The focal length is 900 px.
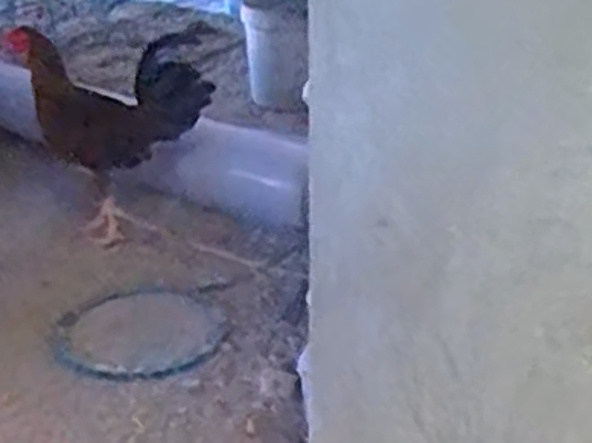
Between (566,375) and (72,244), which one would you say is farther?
(72,244)

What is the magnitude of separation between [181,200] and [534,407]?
1507 mm

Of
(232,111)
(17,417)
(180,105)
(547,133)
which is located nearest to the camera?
(547,133)

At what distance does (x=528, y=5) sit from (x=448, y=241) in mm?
174

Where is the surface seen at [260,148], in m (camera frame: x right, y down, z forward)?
(-0.084, -0.175, 2.135)

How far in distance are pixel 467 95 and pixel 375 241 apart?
0.432 ft

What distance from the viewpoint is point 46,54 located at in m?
2.043

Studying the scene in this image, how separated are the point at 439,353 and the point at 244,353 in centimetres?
88.0

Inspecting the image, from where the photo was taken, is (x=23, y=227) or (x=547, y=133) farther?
(x=23, y=227)

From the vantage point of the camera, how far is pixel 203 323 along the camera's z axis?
5.365ft

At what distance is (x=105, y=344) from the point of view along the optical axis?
5.030 ft

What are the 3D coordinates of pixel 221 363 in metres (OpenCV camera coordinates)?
(-0.125, 0.237, 1.506)

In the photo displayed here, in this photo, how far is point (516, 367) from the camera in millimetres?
681

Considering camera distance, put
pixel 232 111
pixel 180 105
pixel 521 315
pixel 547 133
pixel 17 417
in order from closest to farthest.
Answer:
pixel 547 133 < pixel 521 315 < pixel 17 417 < pixel 180 105 < pixel 232 111

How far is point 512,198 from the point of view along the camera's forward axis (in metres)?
0.611

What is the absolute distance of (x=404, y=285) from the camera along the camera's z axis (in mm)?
677

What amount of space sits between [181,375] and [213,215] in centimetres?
71.0

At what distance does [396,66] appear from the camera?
622 millimetres

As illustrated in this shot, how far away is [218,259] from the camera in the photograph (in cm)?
186.6

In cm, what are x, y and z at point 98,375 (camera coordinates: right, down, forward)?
(-32.8, 25.5, 148.1)

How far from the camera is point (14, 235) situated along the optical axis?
79.89 inches

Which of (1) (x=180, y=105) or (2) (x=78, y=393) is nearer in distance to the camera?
(2) (x=78, y=393)

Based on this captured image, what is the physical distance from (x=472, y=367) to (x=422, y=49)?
0.819 ft
